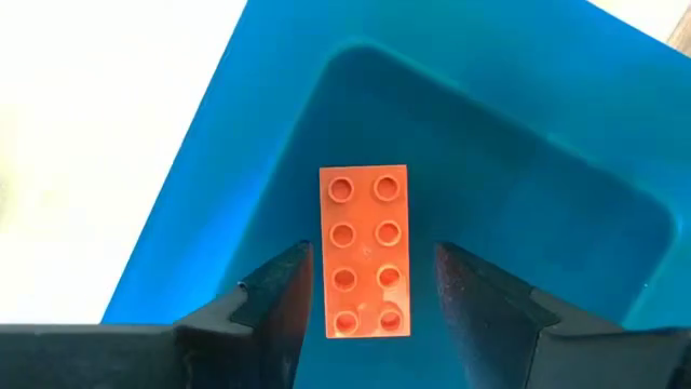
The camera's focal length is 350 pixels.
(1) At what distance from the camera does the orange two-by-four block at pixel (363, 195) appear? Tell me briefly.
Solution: Somewhere near 0.12 meters.
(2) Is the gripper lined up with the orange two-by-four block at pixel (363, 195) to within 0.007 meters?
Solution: No
